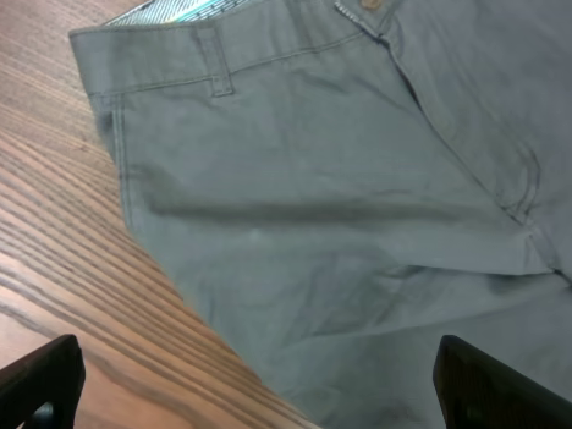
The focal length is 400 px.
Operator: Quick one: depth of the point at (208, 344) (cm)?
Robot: 28.9 centimetres.
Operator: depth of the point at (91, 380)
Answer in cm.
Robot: 27.6 centimetres.
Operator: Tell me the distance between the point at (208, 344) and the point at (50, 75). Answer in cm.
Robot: 21.1 centimetres.
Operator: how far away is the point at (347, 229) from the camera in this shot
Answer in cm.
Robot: 28.6 centimetres.
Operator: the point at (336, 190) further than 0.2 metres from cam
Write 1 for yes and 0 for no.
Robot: 1
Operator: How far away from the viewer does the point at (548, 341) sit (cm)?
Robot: 34.9 centimetres.
